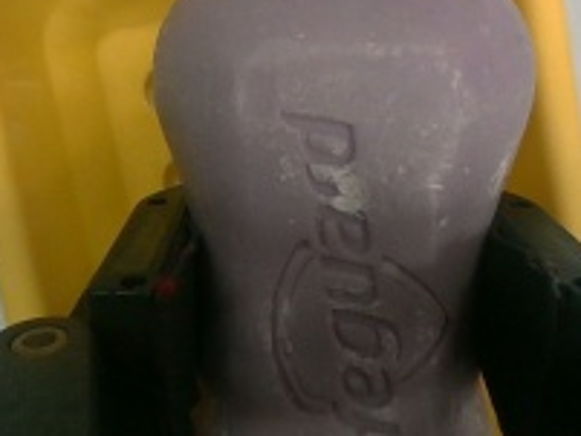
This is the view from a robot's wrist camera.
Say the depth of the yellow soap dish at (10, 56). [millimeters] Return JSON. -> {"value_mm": 93}
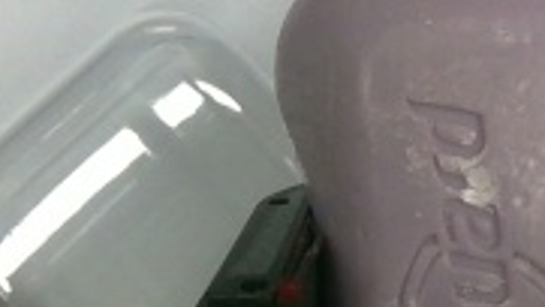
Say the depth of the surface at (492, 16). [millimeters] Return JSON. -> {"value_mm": 68}
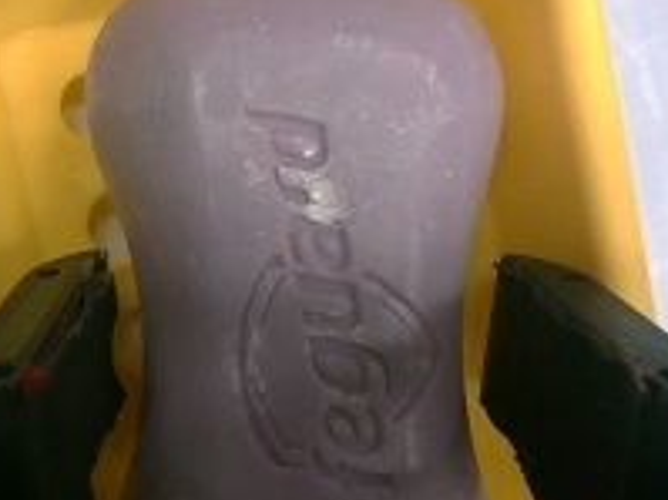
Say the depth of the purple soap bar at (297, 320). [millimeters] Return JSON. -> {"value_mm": 71}
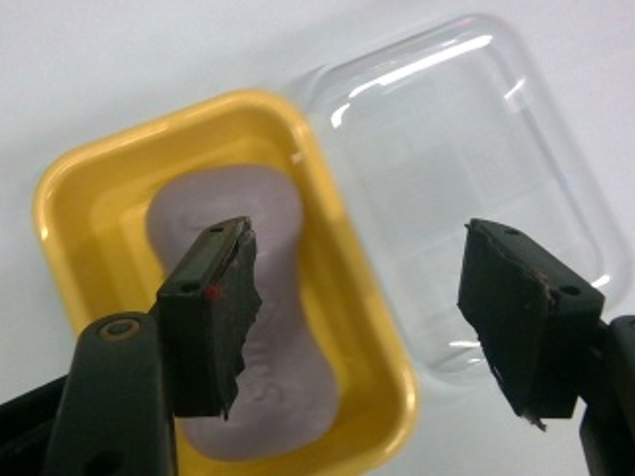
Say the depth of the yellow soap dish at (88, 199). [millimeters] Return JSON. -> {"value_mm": 146}
